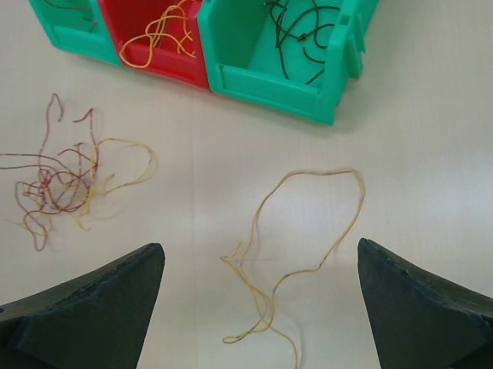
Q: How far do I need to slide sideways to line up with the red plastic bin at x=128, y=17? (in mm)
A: Measured left/right from the fingertips, the red plastic bin at x=128, y=17 sits 135mm left.
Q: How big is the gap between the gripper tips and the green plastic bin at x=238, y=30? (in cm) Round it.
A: Right now, the green plastic bin at x=238, y=30 is 23cm from the gripper tips.
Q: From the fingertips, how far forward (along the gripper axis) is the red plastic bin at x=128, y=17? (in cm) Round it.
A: The fingertips would draw level with the red plastic bin at x=128, y=17 after a forward move of 27cm.
